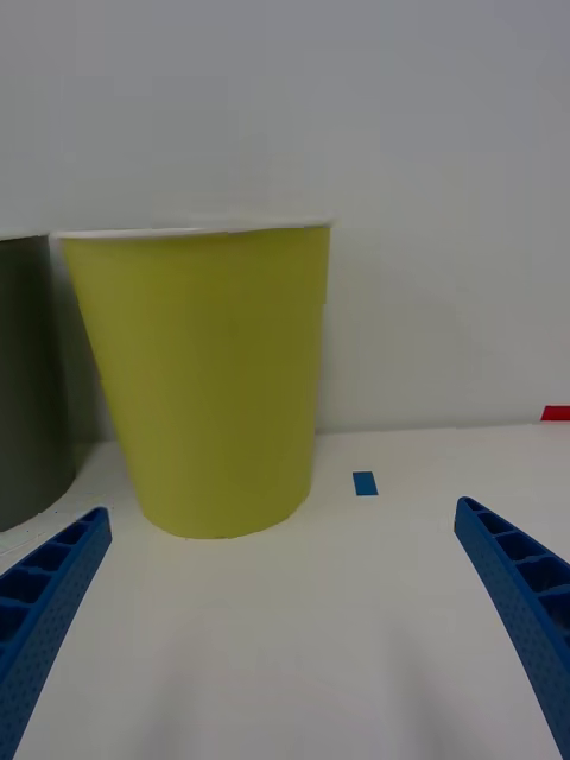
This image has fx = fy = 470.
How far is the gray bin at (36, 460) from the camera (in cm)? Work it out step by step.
Real size ≈ 23.1 cm
Opposite edges: (37, 236), (37, 512)
Size in the image = 512 - 236 = 276 px
Depth = focal length · real size / size in the image = 470 · 23.1 / 276 = 39.3 cm
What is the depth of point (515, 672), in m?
0.249
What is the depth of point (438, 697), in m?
0.238
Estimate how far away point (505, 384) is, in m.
0.515
